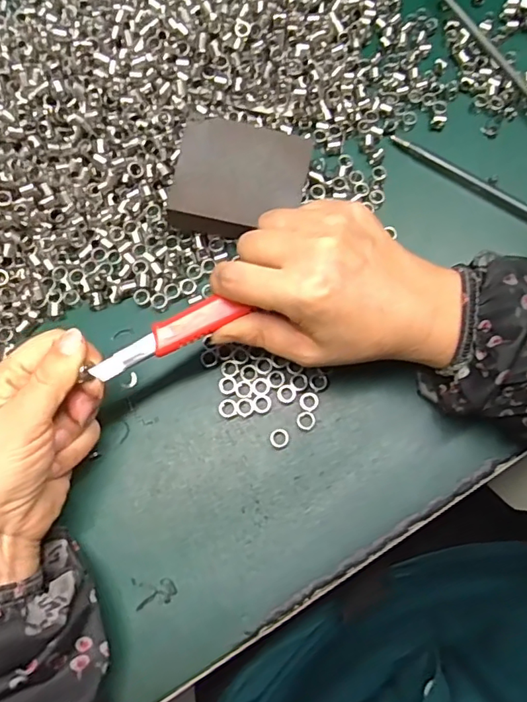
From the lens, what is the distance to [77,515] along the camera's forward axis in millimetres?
309

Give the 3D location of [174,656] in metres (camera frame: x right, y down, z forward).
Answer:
(-0.045, 0.156, 0.294)

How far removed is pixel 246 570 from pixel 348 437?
91 mm

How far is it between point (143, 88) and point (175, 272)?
0.126 meters

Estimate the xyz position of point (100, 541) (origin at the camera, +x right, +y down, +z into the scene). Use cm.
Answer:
(-8.9, 10.3, 30.7)

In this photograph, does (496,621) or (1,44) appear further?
(1,44)

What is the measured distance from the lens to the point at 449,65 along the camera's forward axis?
370 mm

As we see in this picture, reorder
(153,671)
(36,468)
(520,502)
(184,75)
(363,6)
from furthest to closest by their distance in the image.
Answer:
(520,502) > (363,6) > (184,75) > (153,671) > (36,468)

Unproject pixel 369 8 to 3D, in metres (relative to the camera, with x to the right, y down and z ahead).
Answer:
(0.082, -0.266, 0.383)

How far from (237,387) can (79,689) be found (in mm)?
159

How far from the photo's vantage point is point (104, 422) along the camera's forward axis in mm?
323

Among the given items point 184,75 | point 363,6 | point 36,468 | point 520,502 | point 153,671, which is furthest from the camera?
point 520,502

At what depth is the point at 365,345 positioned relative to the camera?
0.258 m

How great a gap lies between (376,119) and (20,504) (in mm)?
320

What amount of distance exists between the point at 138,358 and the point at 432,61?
0.306 meters

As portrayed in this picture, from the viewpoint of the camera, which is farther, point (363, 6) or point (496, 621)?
point (363, 6)

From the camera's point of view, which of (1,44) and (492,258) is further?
(1,44)

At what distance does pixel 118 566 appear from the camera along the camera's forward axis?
0.305 metres

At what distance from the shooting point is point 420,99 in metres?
0.362

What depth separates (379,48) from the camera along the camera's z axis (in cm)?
37.6

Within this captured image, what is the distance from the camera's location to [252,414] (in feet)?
1.043

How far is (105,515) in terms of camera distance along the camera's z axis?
31.0 centimetres

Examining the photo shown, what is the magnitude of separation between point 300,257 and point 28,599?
0.203 m
